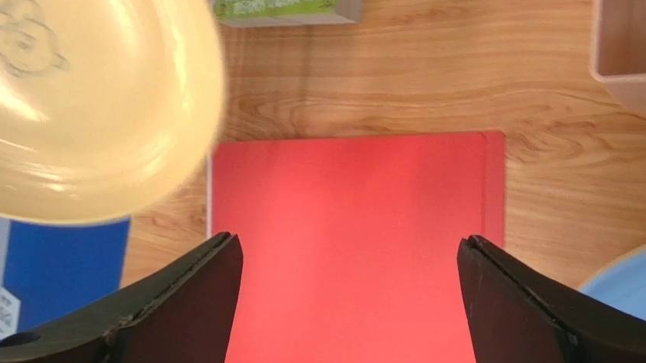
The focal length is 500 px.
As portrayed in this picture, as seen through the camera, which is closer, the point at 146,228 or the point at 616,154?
the point at 616,154

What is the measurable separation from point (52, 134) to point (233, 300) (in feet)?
0.608

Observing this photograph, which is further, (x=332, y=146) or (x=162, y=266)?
(x=162, y=266)

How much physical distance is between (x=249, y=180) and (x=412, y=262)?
15.1cm

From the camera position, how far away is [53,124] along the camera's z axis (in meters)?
0.269

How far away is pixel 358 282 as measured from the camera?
1.138 ft

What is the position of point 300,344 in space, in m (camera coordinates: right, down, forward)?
(-0.016, 0.123, 0.374)

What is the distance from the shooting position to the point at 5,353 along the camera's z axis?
62 millimetres

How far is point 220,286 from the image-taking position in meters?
0.130

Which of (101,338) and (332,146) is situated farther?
(332,146)

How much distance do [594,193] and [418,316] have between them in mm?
132

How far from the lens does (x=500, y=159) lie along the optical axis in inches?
11.45

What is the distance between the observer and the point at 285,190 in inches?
15.08

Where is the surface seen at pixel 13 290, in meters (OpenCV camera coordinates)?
(-0.420, 0.148, 0.692)

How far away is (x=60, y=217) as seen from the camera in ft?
0.933

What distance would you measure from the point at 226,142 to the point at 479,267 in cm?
34.8

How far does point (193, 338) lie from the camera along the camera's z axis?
0.108m

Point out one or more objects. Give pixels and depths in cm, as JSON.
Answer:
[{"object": "yellow plate", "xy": [35, 61], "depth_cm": 24.9}]
